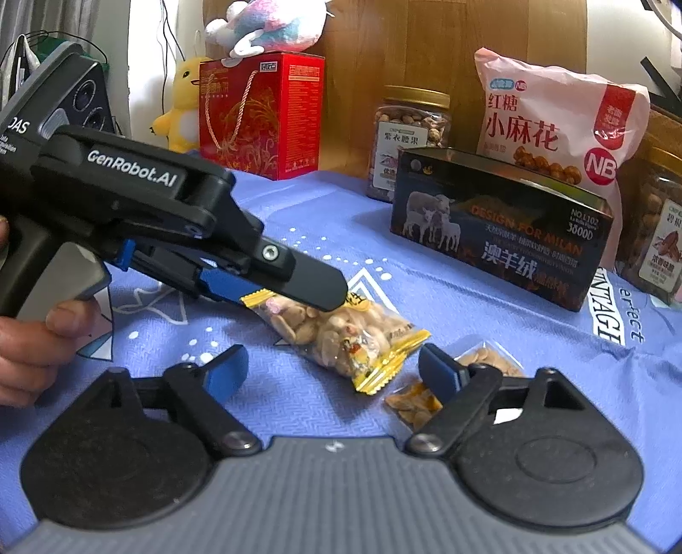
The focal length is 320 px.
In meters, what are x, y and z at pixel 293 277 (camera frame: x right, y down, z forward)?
(-0.015, 0.001, 0.122)

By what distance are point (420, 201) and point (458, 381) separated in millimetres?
210

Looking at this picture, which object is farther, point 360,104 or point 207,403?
point 360,104

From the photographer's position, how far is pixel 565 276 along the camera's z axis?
0.200 metres

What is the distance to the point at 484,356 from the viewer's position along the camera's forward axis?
161 millimetres

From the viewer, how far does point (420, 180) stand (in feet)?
0.880

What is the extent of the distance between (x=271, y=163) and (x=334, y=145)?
0.430 feet

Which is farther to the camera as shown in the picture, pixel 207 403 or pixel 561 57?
pixel 561 57

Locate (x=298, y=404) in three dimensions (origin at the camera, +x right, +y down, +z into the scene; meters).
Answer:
(-0.016, 0.060, 0.138)

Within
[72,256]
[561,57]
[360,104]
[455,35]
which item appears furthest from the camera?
[360,104]

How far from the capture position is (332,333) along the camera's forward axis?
0.490 feet

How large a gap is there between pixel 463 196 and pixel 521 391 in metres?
0.200

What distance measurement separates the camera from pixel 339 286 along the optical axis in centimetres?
13.1

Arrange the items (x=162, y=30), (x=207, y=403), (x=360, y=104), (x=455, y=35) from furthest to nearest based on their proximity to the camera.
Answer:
(x=162, y=30) → (x=360, y=104) → (x=455, y=35) → (x=207, y=403)

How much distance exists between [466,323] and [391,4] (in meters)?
0.459

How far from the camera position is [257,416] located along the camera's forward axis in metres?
0.131

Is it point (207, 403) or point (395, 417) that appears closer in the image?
point (207, 403)

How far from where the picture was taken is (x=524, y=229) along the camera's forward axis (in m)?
0.215

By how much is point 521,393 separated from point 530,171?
30.7 cm

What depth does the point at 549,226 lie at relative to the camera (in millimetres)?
199

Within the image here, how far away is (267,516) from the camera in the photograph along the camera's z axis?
3.8cm

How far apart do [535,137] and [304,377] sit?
1.109 feet

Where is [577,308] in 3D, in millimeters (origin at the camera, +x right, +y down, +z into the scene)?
(198, 27, 200)
